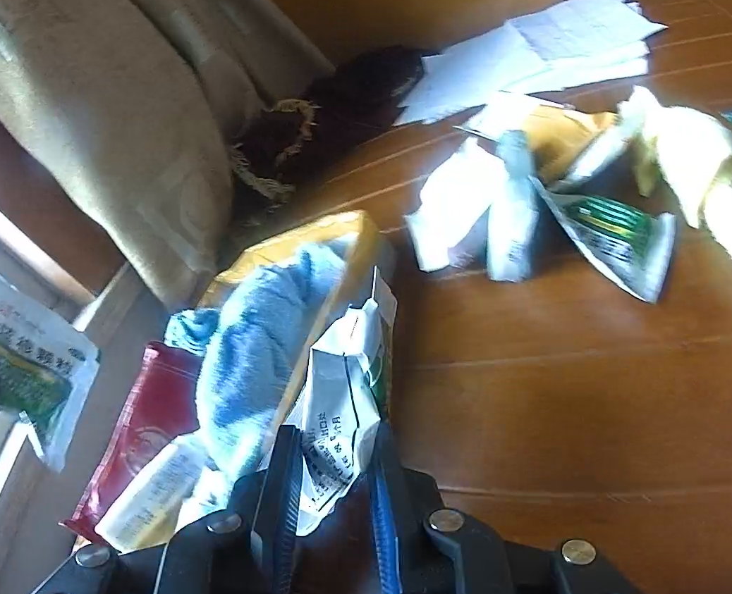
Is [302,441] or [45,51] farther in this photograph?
[45,51]

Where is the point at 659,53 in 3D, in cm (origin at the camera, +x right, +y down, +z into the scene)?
(27.3, -22.7, 28.3)

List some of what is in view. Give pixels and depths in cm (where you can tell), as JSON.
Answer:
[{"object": "gold tray", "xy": [337, 244]}, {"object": "green printed sachet", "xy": [615, 230], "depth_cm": 18.3}, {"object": "wooden table", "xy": [619, 413], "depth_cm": 14.9}, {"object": "white tissue pack", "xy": [154, 495], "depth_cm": 18.5}]

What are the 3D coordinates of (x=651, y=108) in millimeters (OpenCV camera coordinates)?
(158, -105, 184)

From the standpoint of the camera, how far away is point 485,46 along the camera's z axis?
48.5cm

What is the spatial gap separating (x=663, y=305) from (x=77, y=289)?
0.532 meters

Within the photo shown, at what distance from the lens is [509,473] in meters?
0.161

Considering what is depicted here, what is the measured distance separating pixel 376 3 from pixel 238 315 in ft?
1.795

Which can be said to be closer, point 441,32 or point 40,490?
point 40,490

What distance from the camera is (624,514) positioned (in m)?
0.123

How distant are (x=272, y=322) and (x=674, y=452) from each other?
9.18 inches

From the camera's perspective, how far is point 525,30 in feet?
1.459

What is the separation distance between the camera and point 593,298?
191 mm

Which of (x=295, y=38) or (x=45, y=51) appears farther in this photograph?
(x=295, y=38)

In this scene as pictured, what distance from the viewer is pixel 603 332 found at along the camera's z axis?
177 mm

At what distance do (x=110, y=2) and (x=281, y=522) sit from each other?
566 millimetres

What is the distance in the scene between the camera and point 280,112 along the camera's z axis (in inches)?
21.37

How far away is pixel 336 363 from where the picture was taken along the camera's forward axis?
4.84 inches
